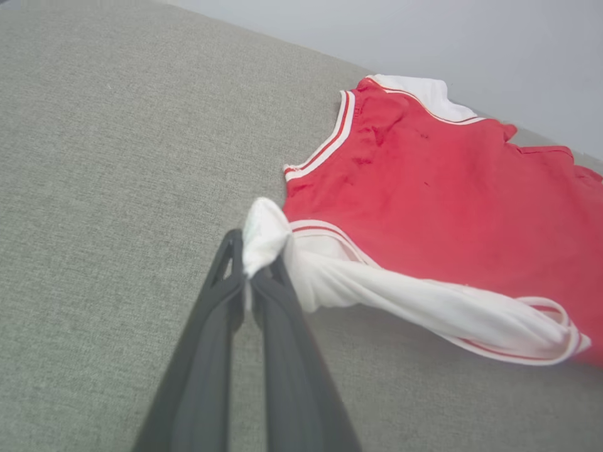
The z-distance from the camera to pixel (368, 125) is twelve inches.
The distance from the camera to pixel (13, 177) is seven inches.
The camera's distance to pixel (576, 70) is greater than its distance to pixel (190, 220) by seventeen inches.
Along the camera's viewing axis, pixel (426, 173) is twelve inches out.
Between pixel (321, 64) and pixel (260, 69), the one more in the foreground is pixel (260, 69).
